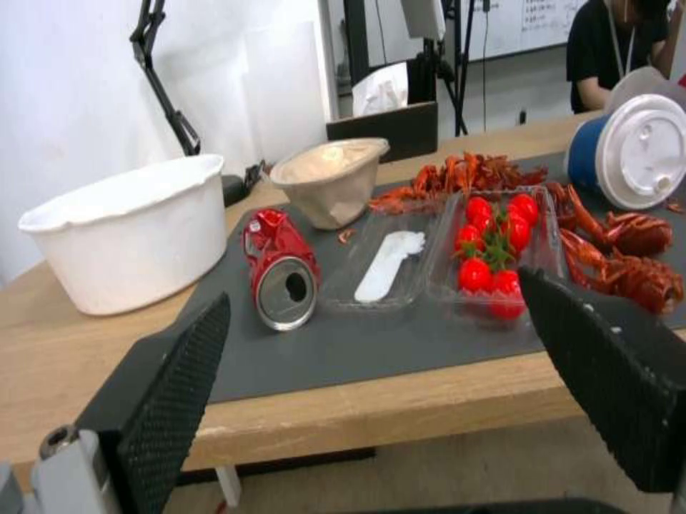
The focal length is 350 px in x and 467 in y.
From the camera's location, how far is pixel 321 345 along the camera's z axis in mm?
288

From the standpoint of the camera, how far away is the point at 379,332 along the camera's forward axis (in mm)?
288

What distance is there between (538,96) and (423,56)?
118.8 cm

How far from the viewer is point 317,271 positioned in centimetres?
32.0

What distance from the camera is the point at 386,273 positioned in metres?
0.35

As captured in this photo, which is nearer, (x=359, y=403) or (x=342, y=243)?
(x=359, y=403)

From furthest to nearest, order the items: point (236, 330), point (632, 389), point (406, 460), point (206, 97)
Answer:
point (406, 460) → point (206, 97) → point (236, 330) → point (632, 389)

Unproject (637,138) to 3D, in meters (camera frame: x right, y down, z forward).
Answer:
(0.308, -0.095, 0.358)

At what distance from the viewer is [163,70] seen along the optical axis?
77.7 cm

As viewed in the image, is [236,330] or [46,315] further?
[46,315]

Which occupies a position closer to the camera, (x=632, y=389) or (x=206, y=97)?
(x=632, y=389)

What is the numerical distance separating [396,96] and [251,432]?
0.64m

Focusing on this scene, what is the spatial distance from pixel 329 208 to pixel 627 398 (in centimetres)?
38.9

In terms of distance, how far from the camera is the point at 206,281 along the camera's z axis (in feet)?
1.40

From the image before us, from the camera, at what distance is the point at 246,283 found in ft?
1.31

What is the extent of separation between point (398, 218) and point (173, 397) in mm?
398

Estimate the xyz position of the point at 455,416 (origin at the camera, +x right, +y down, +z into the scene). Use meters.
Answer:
(0.074, 0.076, 0.224)

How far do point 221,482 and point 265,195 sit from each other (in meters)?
0.78

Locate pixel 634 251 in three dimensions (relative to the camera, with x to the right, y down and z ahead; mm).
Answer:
(260, -6, 306)

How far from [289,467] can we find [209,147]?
80.7cm

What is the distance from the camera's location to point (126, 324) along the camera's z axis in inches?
14.92

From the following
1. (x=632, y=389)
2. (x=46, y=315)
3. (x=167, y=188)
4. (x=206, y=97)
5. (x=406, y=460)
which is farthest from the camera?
(x=406, y=460)

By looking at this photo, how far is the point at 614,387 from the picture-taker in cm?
7.8
